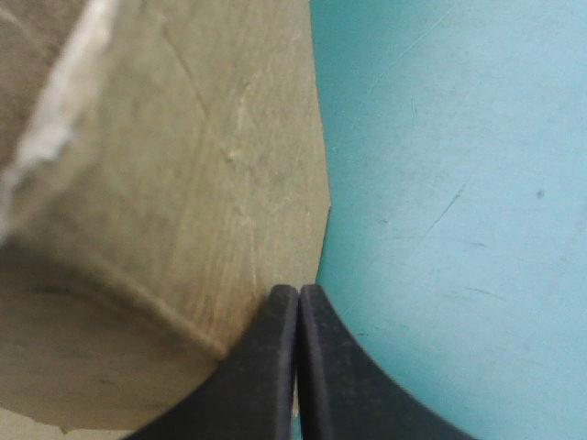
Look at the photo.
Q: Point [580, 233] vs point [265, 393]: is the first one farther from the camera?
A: Yes.
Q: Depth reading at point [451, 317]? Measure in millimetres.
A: 210
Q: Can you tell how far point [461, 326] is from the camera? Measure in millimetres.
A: 208
